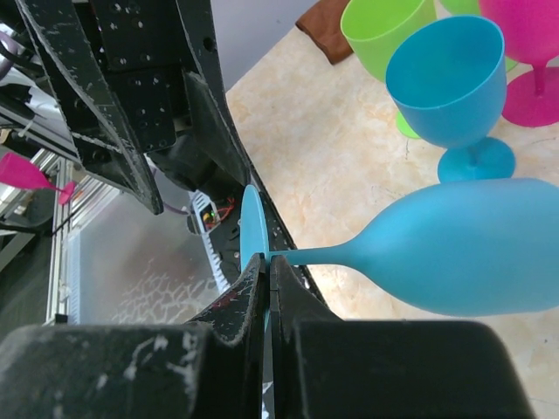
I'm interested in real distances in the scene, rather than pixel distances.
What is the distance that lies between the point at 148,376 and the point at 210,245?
1.739 feet

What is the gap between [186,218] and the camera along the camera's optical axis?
61.5 centimetres

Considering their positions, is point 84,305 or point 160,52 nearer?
point 160,52

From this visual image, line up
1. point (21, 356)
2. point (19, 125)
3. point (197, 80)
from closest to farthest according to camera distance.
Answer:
point (21, 356), point (197, 80), point (19, 125)

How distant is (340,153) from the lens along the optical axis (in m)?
0.481

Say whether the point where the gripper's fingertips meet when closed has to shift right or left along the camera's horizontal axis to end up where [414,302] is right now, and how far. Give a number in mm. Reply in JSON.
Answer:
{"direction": "right", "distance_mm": 68}

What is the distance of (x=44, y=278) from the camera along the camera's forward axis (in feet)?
8.580

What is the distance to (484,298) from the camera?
5.92 inches

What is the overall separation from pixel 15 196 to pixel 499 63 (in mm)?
1350

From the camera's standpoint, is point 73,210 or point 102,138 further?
point 73,210

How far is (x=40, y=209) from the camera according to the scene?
1.436 metres

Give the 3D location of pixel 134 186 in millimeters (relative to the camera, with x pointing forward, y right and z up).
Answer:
(174, -74, 13)

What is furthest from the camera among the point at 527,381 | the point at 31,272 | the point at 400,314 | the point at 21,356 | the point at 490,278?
the point at 31,272

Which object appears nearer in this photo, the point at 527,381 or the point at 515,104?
the point at 527,381

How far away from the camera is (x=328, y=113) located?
525mm

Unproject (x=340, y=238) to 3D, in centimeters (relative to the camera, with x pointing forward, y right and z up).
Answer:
(42.7, 7.6, -3.3)

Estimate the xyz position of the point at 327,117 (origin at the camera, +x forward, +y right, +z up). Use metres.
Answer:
(0.523, 0.074, 0.146)

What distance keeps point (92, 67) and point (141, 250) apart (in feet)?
1.779

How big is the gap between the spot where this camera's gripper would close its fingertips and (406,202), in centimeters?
7.3

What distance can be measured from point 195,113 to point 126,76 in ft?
0.138

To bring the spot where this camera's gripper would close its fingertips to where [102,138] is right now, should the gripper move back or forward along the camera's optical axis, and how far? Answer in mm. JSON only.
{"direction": "forward", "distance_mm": 38}

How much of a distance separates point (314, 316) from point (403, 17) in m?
0.371

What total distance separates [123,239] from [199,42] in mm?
615

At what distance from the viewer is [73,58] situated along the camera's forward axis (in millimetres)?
156

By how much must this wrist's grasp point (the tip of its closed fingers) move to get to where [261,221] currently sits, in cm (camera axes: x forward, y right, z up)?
(0.6, -0.4, 1.6)

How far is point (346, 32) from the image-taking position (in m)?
0.326

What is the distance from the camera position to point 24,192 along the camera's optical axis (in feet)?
3.636
